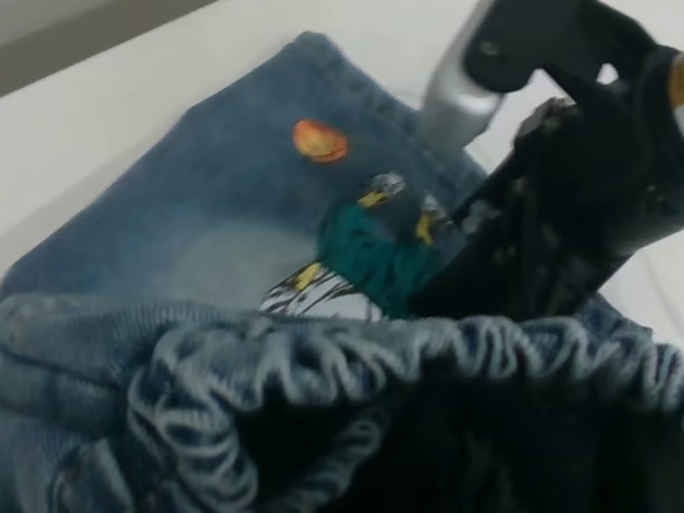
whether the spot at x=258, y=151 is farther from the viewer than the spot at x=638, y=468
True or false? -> True
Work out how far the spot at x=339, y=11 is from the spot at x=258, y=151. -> About 11.6 centimeters
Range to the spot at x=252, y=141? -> About 40.1 centimeters
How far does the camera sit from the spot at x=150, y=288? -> About 34.6 centimeters
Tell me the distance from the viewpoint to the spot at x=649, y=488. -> About 9.7 centimeters
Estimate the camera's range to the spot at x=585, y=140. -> About 28.4 centimeters
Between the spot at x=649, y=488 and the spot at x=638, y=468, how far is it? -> About 0.5 centimeters
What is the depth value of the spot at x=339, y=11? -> About 46.8 centimeters
